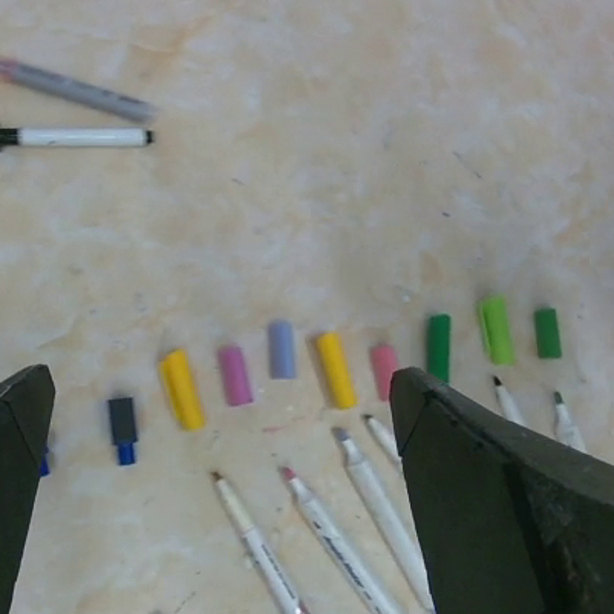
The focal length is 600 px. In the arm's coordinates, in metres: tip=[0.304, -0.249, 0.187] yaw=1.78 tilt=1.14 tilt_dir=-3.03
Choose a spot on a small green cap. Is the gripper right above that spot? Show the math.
Small green cap: pixel (438, 325)
Spot straight below the gripper: (161, 425)
Error right in the image ≈ 0.156 m
Error up in the image ≈ 0.059 m
Image right, in the arm's axes = (cos(yaw), sin(yaw)) = (cos(1.78), sin(1.78)) = (-0.208, 0.978)
Image up, in the arm's axes = (-sin(yaw), cos(yaw)) = (-0.978, -0.208)
Move = error right · image right + error up · image up = 0.156 · (-0.208, 0.978) + 0.059 · (-0.978, -0.208) = (-0.090, 0.140) m
Target = tip + move = (0.304, -0.249) + (-0.090, 0.140) = (0.214, -0.109) m
Length of the move = √((-0.090)² + 0.140²) = 0.166 m
Lined up (within 0.02 m)? 0.166 ≥ 0.02, so no
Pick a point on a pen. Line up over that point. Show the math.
Pen: pixel (368, 585)
Spot straight below the gripper: (161, 425)
Error right in the image ≈ 0.108 m
Error up in the image ≈ -0.079 m
Image right, in the arm's axes = (cos(yaw), sin(yaw)) = (cos(1.78), sin(1.78)) = (-0.208, 0.978)
Image up, in the arm's axes = (-sin(yaw), cos(yaw)) = (-0.978, -0.208)
Move = error right · image right + error up · image up = 0.108 · (-0.208, 0.978) + (-0.079) · (-0.978, -0.208) = (0.055, 0.122) m
Target = tip + move = (0.304, -0.249) + (0.055, 0.122) = (0.359, -0.127) m
Length of the move = √(0.055² + 0.122²) = 0.134 m
Lined up before the move (within 0.02 m)? 0.134 ≥ 0.02, so no
